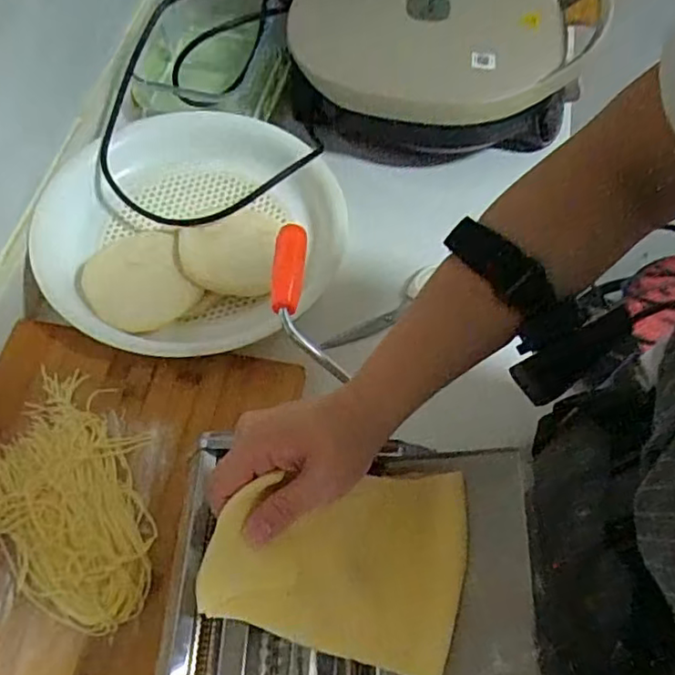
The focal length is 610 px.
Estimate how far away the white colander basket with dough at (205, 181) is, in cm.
61.3
